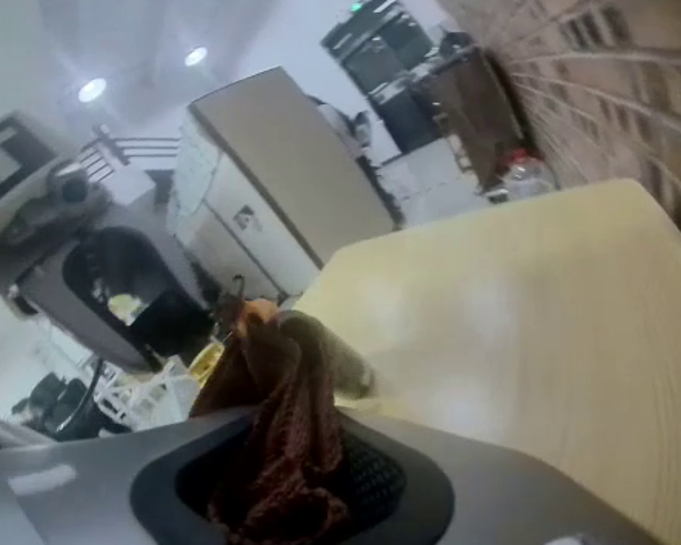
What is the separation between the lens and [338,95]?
14.133ft

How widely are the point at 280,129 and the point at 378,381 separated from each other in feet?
6.009

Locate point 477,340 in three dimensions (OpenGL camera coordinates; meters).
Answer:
(0.136, -0.063, -0.213)

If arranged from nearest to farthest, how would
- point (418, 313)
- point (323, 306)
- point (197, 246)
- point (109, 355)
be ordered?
point (109, 355) < point (418, 313) < point (323, 306) < point (197, 246)

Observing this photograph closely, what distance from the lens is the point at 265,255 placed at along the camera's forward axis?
208.6 cm

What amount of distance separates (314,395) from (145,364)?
9.6 centimetres

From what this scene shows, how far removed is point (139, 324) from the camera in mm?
99

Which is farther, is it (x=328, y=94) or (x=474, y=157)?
(x=328, y=94)

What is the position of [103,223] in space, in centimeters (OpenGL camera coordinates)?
(-15.4, 3.7, -10.6)

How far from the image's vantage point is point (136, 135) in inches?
117.96

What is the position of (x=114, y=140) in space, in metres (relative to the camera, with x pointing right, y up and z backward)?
(-3.971, 2.587, -2.747)

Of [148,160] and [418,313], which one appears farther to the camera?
[148,160]

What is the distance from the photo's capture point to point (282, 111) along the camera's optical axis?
1.569 m

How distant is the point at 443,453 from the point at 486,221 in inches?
14.76

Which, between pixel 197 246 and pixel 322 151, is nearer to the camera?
pixel 322 151

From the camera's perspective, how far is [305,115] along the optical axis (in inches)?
66.56

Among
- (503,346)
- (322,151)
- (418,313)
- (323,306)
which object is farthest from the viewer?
(322,151)

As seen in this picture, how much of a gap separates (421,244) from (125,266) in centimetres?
40.9

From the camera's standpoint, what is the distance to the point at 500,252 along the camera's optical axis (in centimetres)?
28.4

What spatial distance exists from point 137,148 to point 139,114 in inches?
31.89

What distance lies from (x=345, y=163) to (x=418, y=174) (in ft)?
6.263

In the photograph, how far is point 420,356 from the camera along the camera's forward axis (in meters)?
0.235

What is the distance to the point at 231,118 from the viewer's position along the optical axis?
133.7 cm
